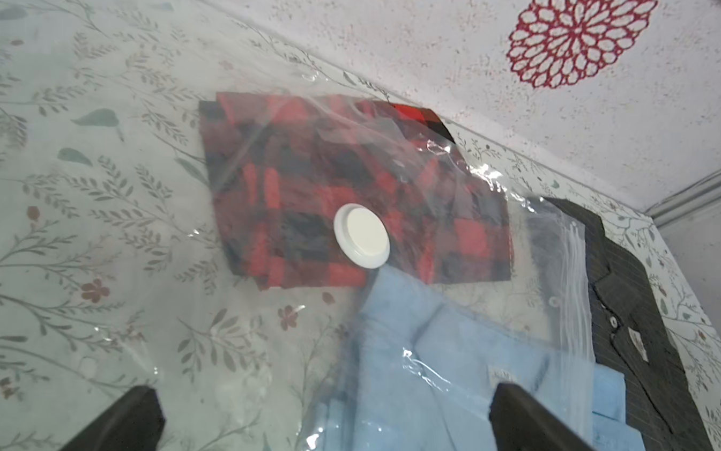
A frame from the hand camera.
Looking at the point at (x=382, y=254) and the point at (x=612, y=295), the camera sits closer to the point at (x=382, y=254).
From where the picture was taken, the blue shirt at (x=431, y=410) is about 28.1 cm away.
Checking the point at (x=355, y=76) against the point at (x=120, y=120), the farther from the camera turns out to be the point at (x=355, y=76).
The point at (x=170, y=209) has a depth from the camera of 25.3 cm.
Relative to the camera, the point at (x=385, y=344) sits at a depth of 28.8 cm.
The camera sees the point at (x=683, y=64) at a depth of 51.8 cm.
From the blue shirt at (x=431, y=410) to the point at (x=382, y=254) it is 11.7 cm.
